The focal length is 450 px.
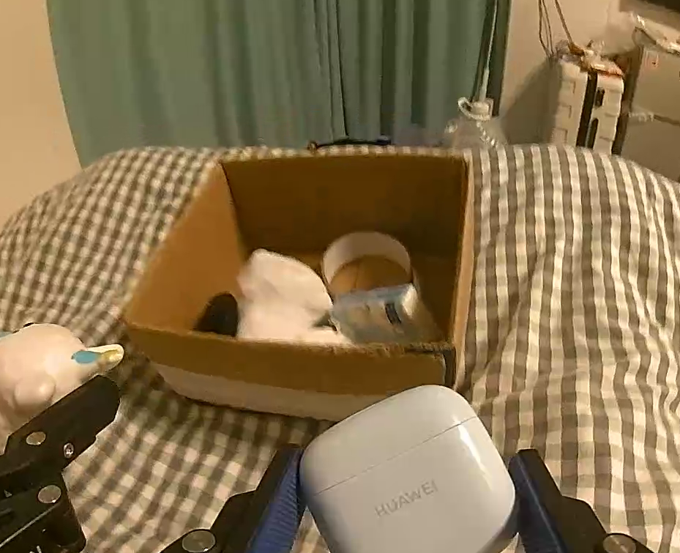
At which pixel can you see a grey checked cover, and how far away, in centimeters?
(665,324), 29.3 centimeters

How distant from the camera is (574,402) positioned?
230 mm

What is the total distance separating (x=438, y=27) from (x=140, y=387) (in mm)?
2134

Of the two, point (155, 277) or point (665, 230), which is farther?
point (665, 230)

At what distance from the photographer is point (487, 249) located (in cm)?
38.7

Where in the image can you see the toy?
(15, 381)

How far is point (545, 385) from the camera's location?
25.7 centimetres

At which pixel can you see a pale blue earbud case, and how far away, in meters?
(410, 492), 0.096 meters

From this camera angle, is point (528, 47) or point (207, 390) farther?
point (528, 47)

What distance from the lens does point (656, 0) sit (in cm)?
137.8

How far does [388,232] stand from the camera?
1.334ft

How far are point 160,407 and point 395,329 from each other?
19.9cm

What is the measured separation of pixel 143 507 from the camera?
26.6 cm

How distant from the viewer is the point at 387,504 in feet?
0.31

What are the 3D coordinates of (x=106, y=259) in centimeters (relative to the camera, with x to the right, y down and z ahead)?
(-24.9, -2.5, 43.5)

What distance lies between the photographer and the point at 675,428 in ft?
0.70

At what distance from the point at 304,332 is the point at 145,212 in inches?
10.44

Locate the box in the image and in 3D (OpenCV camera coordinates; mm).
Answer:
[293,367], at (-28, 51, 256)

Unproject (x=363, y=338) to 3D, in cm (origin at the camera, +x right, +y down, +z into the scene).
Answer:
(1.6, 4.2, 30.6)

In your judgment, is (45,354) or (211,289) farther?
(211,289)

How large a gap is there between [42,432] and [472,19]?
7.514ft
